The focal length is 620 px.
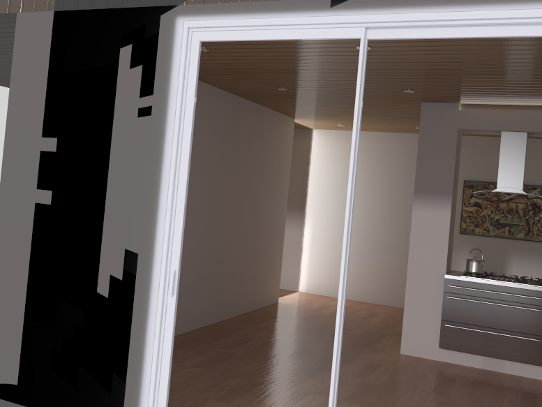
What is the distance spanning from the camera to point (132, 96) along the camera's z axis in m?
3.95

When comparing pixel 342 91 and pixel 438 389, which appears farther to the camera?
pixel 342 91

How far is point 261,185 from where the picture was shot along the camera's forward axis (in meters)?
8.21

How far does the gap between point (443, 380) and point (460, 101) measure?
9.11ft

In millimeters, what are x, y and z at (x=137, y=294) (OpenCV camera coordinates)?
(-837, 570, 3893)

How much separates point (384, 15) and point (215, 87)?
3766 millimetres

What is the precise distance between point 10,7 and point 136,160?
1587mm

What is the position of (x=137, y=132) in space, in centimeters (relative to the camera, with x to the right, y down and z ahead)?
(-85, -45, 392)

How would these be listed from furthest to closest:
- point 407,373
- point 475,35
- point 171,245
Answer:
point 407,373 > point 171,245 > point 475,35

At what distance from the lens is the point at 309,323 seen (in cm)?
780

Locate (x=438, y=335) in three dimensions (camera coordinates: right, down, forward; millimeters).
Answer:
(1747, 1374, 6514)

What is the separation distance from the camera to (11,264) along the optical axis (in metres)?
4.32

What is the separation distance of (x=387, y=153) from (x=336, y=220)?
136cm

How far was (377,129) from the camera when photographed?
31.1 feet

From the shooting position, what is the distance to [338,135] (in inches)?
396

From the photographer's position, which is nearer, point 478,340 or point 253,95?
point 478,340

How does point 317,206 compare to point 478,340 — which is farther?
point 317,206

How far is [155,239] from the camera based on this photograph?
3.85 meters

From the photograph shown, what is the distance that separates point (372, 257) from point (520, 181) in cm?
379

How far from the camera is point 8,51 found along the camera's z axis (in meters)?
5.84

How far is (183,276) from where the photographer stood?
6605 mm

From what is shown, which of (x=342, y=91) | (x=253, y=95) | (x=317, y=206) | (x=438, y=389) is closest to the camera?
(x=438, y=389)

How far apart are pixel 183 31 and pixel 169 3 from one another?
0.71 ft
